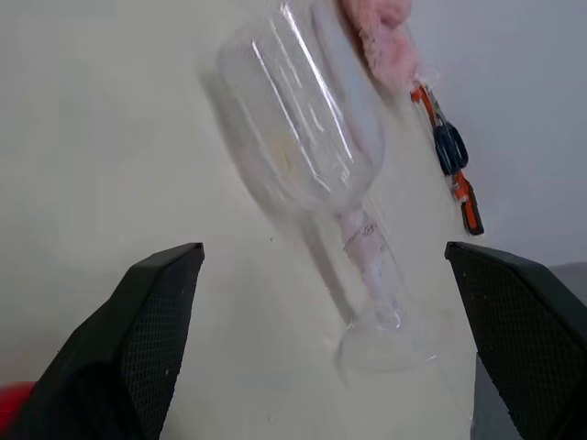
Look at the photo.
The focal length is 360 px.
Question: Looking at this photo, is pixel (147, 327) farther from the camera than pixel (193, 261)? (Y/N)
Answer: N.

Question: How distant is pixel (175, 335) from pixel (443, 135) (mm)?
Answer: Approximately 668 millimeters.

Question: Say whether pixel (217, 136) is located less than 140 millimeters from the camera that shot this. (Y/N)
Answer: N.

